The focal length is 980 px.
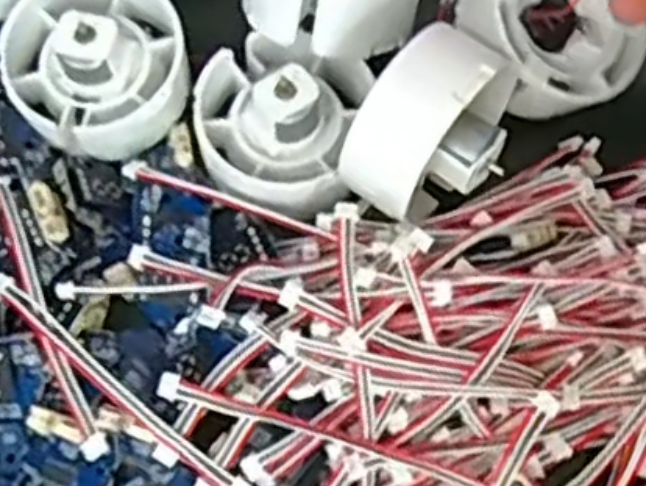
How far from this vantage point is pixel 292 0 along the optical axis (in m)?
0.282

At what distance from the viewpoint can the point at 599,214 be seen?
28.2 centimetres

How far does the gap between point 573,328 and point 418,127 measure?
2.64 inches

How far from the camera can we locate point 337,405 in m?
0.256

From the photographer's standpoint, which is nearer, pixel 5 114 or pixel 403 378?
pixel 403 378

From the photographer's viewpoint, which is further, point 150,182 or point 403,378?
point 150,182

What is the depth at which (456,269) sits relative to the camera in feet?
0.870

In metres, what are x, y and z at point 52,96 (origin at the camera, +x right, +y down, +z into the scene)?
(-0.081, -0.044, 0.291)

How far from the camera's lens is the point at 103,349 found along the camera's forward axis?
27.0 centimetres

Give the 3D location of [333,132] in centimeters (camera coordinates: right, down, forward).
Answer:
(0.3, -3.3, 29.0)

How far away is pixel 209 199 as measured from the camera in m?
0.284

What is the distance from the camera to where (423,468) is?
24.7cm

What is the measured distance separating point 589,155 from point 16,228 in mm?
170

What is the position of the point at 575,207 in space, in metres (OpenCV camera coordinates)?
(0.071, -0.010, 0.279)

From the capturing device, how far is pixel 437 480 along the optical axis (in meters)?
0.248

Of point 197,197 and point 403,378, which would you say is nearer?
point 403,378

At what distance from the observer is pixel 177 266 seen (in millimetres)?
268

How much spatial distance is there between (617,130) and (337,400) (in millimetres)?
167

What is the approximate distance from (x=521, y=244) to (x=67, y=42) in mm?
140

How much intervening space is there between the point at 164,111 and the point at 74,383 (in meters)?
0.082

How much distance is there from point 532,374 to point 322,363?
5.6 cm
